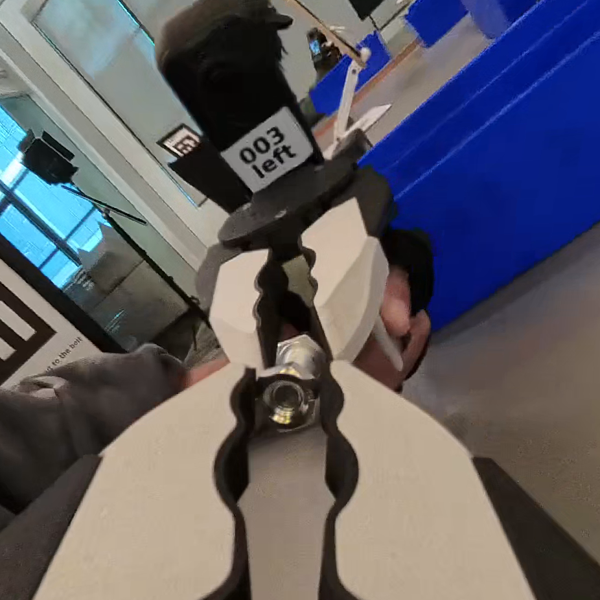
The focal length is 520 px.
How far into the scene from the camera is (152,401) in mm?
455

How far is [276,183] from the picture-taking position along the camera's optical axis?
0.290m

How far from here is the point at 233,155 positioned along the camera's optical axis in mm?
276

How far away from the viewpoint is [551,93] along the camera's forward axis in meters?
0.328

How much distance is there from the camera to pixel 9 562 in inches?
2.63

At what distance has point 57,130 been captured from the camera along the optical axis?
16.714 feet

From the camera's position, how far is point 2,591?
0.062m

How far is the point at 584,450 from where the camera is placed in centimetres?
22.6

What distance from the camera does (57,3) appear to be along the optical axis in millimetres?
5022

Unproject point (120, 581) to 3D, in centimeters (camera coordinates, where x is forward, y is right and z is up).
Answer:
(6.4, -2.5, -3.9)

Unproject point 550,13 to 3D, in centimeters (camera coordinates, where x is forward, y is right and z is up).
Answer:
(50.3, 20.8, 22.8)
